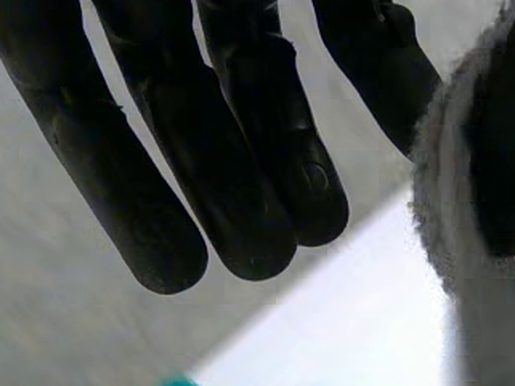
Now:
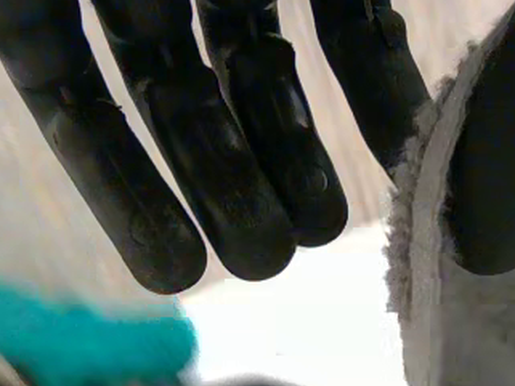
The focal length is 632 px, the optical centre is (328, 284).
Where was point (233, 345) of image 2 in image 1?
out of view
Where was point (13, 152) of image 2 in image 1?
out of view
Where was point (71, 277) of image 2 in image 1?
out of view
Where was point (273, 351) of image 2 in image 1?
out of view
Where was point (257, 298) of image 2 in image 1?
[254, 353]
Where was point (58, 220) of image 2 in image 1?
[38, 345]
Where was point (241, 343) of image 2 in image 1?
out of view
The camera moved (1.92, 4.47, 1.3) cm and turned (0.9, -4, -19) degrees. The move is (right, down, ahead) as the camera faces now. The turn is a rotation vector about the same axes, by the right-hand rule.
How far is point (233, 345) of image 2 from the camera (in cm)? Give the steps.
Same point in image 1: out of view, so can't triangulate
Depth ≈ 54.8 cm
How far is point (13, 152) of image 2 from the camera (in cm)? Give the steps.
Same point in image 1: out of view, so can't triangulate
Depth ≈ 59.1 cm
